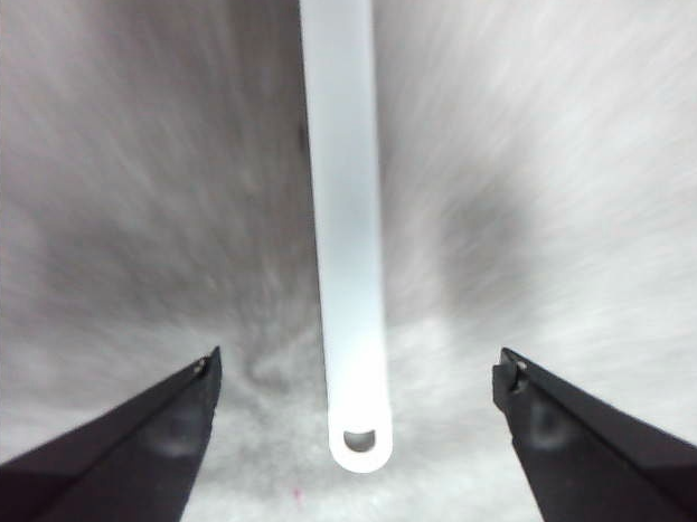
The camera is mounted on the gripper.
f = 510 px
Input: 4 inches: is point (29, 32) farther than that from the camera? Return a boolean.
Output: True
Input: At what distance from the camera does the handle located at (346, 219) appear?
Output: 6.0 inches.
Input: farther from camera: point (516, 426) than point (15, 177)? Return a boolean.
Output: False
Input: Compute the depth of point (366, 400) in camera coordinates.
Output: 6.3 inches.
